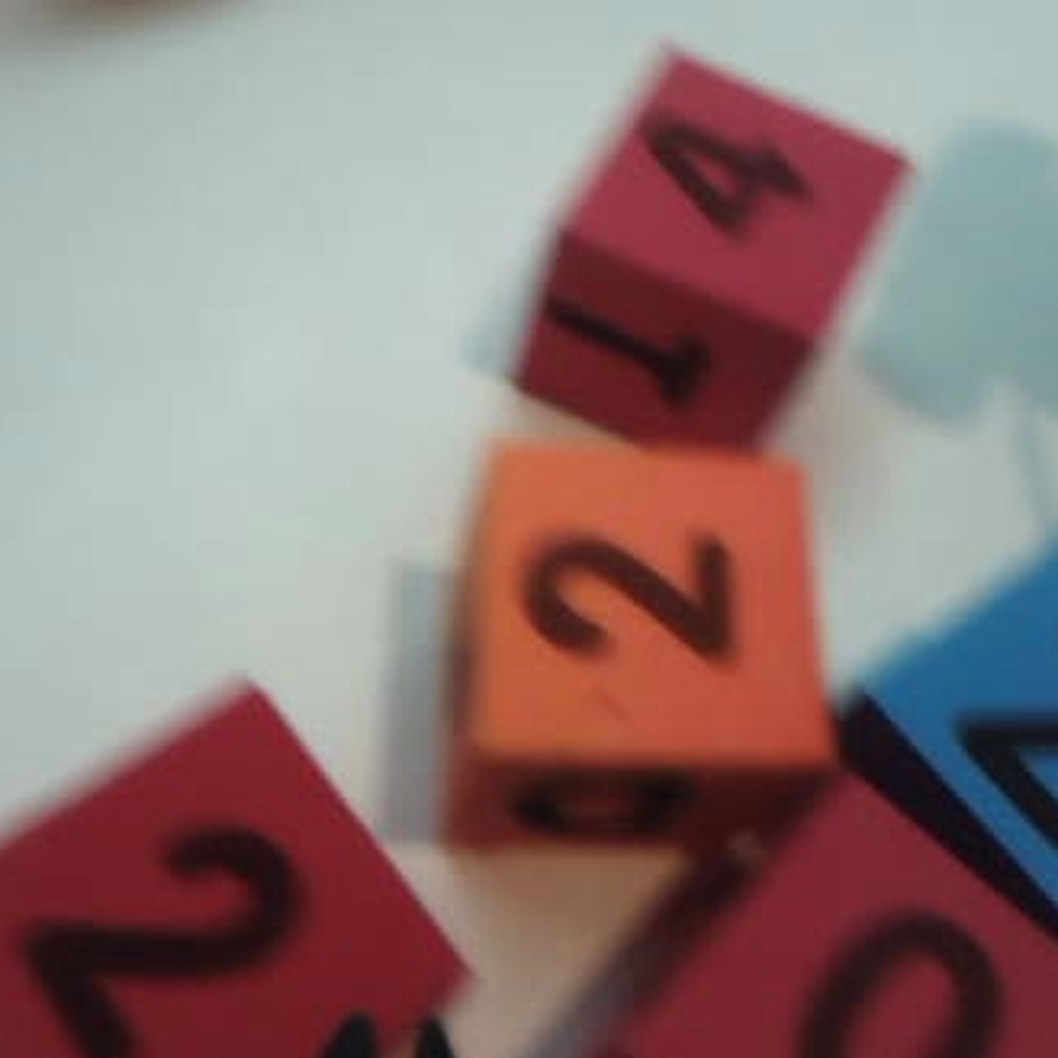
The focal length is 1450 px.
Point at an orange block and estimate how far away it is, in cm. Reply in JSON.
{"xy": [638, 647], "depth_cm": 20.5}
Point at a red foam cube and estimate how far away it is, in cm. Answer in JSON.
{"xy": [152, 953], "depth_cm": 17.5}
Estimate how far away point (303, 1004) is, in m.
0.175
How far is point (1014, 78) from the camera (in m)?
0.348
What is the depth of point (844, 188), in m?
0.257
